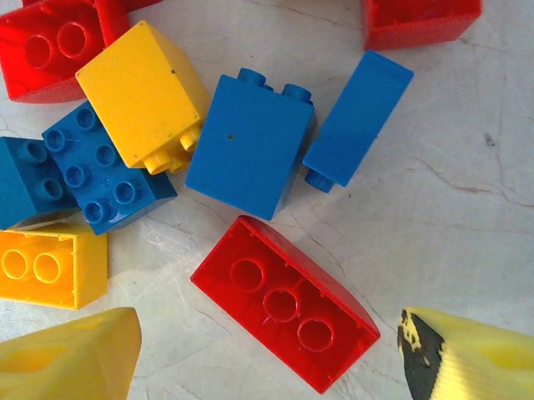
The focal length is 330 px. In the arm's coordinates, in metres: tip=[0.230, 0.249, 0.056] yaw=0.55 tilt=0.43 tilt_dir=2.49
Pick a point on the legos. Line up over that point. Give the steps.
Legos: pixel (284, 304)
Spot straight below the gripper: (279, 294)
Error right in the image ≈ 0.001 m
Error up in the image ≈ -0.004 m
Image right, in the arm's axes = (cos(yaw), sin(yaw)) = (cos(0.55), sin(0.55)) = (0.853, 0.523)
Image up, in the arm's axes = (-sin(yaw), cos(yaw)) = (-0.523, 0.853)
Move = error right · image right + error up · image up = 0.001 · (0.853, 0.523) + (-0.004) · (-0.523, 0.853) = (0.003, -0.003) m
Goal = tip + move = (0.230, 0.249) + (0.003, -0.003) = (0.233, 0.246) m
Distance to move = √(0.003² + (-0.003)²) = 0.004 m
Lined up before the move (within 0.02 m)? 0.004 < 0.02, so yes
